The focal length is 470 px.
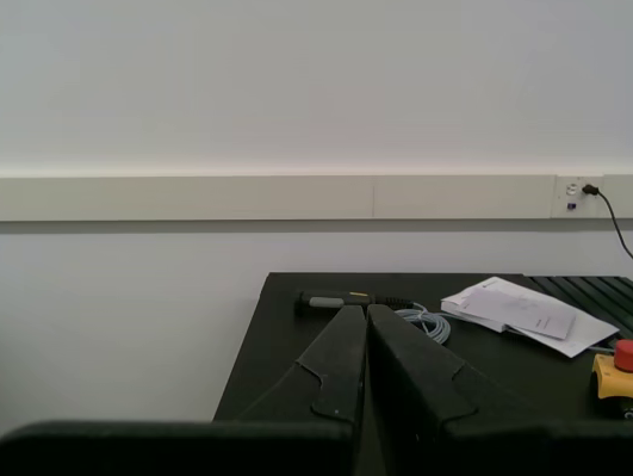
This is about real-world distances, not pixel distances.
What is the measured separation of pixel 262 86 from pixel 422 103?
0.355m

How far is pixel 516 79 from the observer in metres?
1.018

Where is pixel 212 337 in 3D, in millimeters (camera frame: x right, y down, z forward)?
(-267, 255, 1198)

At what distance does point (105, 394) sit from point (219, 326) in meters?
0.382

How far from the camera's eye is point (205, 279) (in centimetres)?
115.4

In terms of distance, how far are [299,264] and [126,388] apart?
0.583 meters

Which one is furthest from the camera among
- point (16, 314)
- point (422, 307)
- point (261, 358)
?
point (16, 314)

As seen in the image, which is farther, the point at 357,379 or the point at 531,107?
the point at 531,107

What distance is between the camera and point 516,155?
107.3cm

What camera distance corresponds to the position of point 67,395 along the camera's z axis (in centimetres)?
124.6

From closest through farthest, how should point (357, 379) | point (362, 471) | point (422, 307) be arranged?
point (357, 379)
point (362, 471)
point (422, 307)

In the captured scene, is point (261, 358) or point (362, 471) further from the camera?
point (261, 358)

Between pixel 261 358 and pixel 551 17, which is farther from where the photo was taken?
pixel 551 17

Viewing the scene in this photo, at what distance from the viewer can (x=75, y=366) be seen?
1.221 m

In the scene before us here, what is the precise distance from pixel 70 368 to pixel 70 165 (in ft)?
1.765

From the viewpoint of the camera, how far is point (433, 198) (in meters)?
1.099

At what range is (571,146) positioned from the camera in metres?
1.067

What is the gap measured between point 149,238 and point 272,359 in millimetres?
510

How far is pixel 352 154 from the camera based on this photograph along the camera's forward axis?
1.068 m

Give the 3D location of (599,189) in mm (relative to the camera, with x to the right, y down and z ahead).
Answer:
(671, -116, 1092)

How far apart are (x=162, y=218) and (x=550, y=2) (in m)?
0.969

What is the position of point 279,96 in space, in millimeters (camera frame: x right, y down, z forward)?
(-81, -312, 1028)

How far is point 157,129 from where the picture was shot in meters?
1.049
